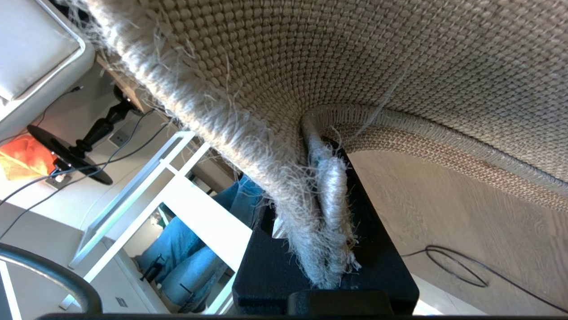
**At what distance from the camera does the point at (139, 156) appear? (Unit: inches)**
68.7 in.

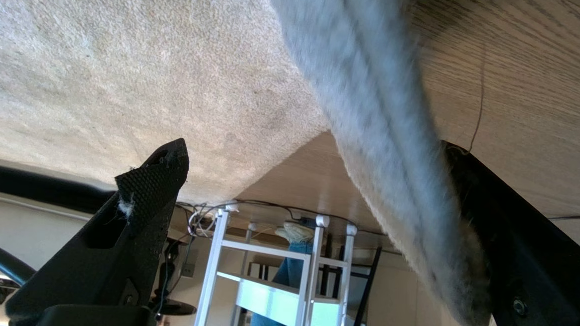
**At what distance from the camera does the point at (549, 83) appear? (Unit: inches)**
12.0 in.

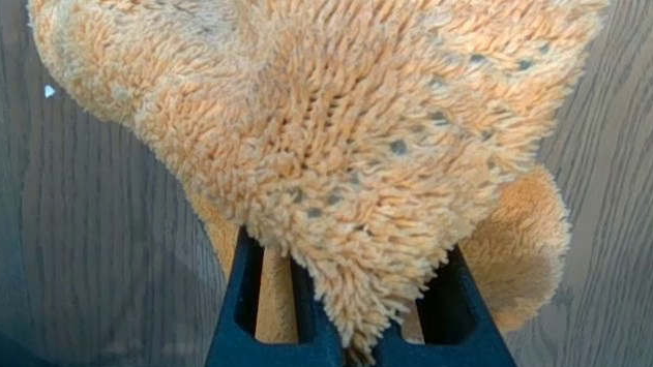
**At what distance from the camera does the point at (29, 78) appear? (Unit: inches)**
15.9 in.

